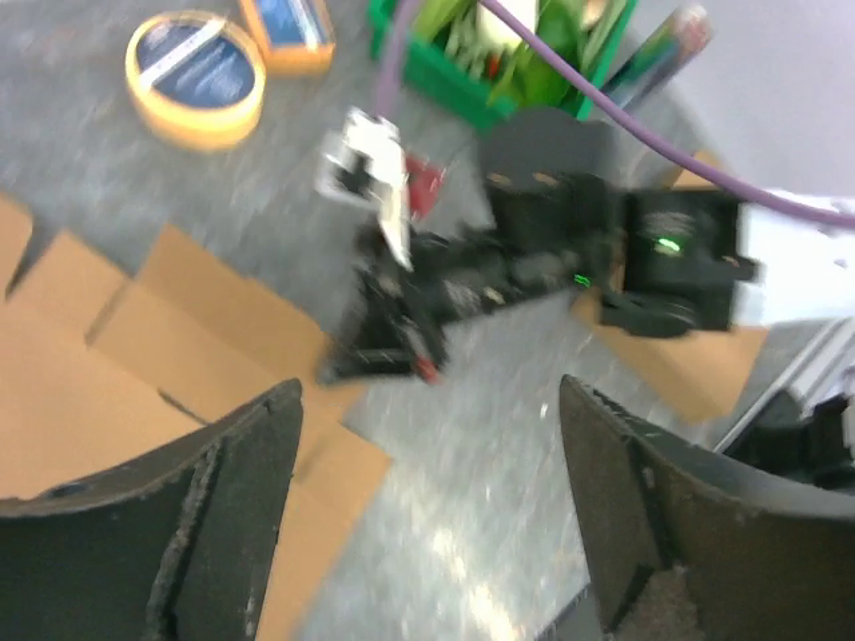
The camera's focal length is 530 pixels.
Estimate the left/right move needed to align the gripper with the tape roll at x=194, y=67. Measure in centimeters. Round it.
Maybe 20cm left.

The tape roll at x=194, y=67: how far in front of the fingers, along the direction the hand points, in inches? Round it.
Around 14in to go.

